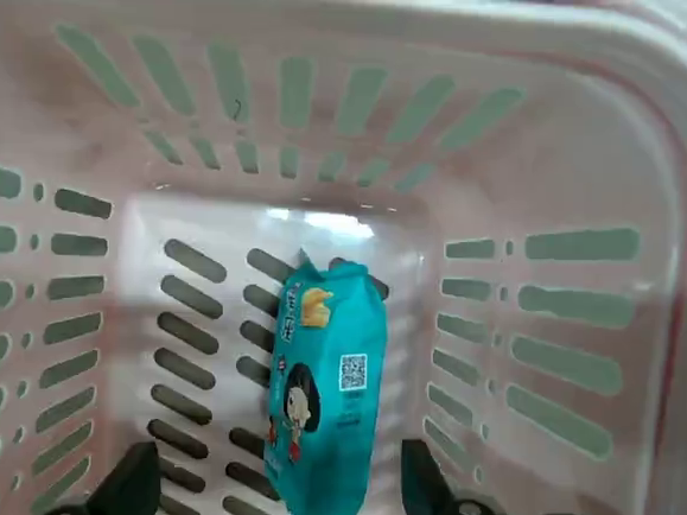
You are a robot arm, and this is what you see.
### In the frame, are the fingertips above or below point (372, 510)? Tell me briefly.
In the frame, the fingertips are above point (372, 510).

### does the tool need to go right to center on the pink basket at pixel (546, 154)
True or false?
True

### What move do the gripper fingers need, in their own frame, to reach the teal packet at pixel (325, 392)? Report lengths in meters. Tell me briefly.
0.015 m right, 0.009 m up and 0.030 m forward in the gripper frame.

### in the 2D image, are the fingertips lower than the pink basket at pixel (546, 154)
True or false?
True.

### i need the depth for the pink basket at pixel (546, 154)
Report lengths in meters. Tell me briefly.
Its depth is about 0.125 m.

